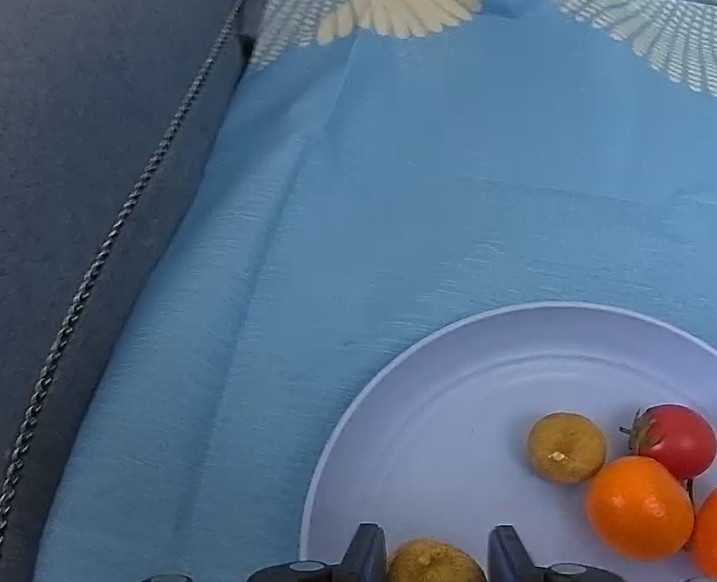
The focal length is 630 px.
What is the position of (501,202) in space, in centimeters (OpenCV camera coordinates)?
(7.0, -4.6, 31.1)

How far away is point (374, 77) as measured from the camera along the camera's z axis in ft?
1.23

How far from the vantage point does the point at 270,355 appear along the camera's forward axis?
26.4 centimetres

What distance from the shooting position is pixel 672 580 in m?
0.19

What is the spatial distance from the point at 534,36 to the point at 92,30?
11.05 inches

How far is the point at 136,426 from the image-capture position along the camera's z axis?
0.24 m

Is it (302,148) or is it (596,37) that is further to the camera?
(596,37)

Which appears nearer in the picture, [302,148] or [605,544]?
[605,544]

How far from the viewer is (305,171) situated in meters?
0.33

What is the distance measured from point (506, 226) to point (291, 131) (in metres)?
0.13

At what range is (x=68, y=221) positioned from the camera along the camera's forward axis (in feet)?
0.83

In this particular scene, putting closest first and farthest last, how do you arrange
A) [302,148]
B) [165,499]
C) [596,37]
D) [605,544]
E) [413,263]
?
[605,544] < [165,499] < [413,263] < [302,148] < [596,37]

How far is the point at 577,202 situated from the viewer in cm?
30.9

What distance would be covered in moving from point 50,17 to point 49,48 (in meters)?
0.02

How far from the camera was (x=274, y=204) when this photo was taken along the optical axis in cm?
31.1

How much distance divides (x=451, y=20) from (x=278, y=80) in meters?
0.13

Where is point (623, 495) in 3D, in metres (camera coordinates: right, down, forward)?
(0.089, 0.068, 0.191)
